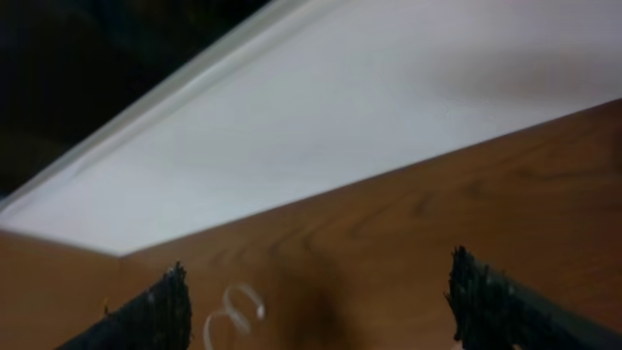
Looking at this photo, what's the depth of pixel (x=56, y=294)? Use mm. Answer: about 938 millimetres
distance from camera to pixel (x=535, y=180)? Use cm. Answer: about 47.6 centimetres
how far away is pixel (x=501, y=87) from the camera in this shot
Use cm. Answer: about 44.6 centimetres
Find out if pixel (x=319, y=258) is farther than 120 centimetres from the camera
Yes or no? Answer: no
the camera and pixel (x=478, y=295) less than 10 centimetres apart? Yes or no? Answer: yes
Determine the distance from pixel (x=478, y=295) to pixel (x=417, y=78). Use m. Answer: about 0.409 metres
